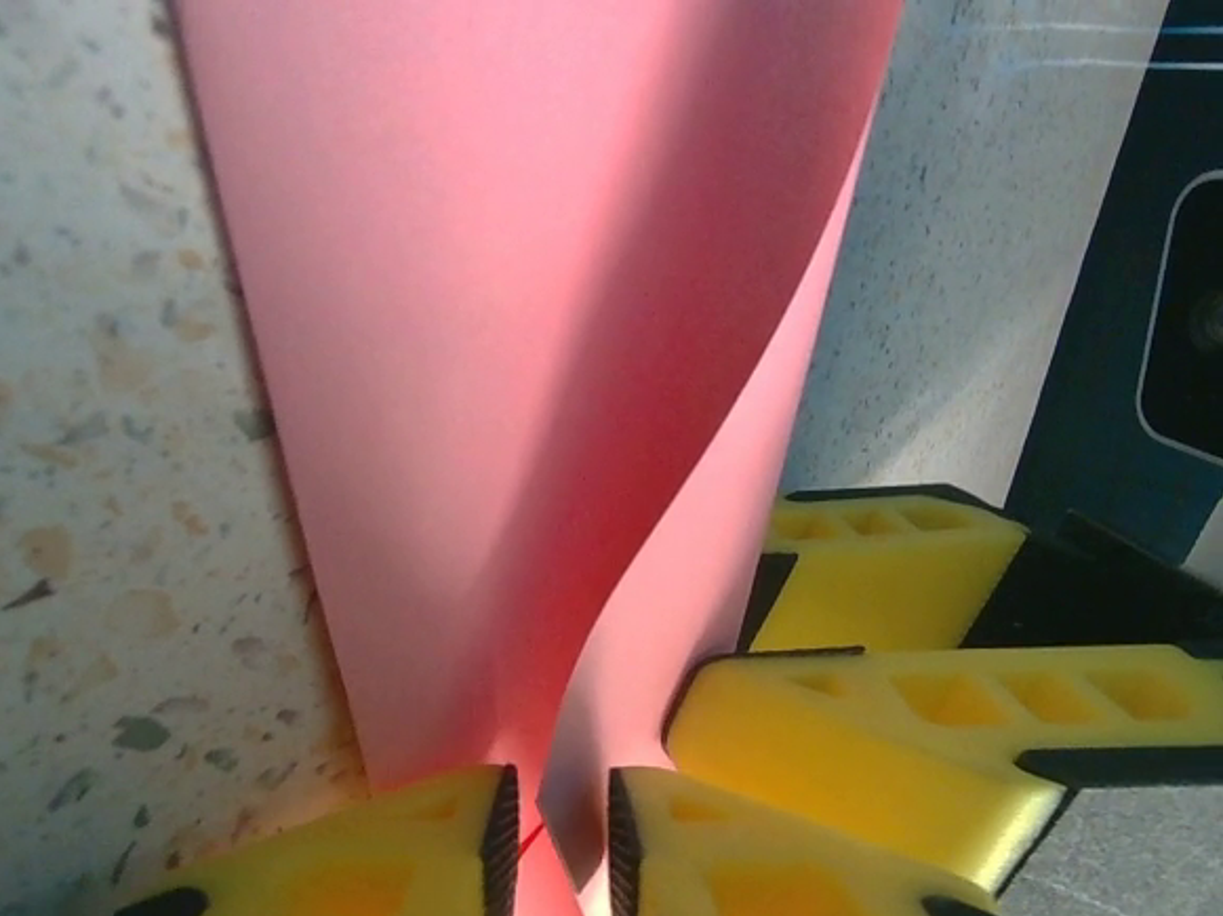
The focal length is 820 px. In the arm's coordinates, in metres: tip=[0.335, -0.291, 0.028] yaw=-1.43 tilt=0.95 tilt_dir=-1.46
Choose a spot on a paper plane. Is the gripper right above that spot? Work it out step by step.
Paper plane: at (510, 380)
Spot straight below the gripper: (562, 805)
Offset right in the image ≈ 0.007 m, ignoring height (the point only appears left of the landing spot because of the viewpoint)
Offset up in the image ≈ 0.047 m
Image right, in the arm's axes = (cos(yaw), sin(yaw)) = (cos(-1.43), sin(-1.43)) = (0.140, -0.990)
Image up, in the arm's axes = (-sin(yaw), cos(yaw)) = (0.990, 0.140)
Move = offset right · image right + offset up · image up = 0.007 · (0.140, -0.990) + 0.047 · (0.990, 0.140) = (0.048, 0.000) m
Target = tip + move = (0.335, -0.291) + (0.048, 0.000) = (0.383, -0.291) m
Length of the move = √(0.048² + 0.000²) = 0.048 m
Lined up (within 0.02 m)? 0.048 ≥ 0.02, so no
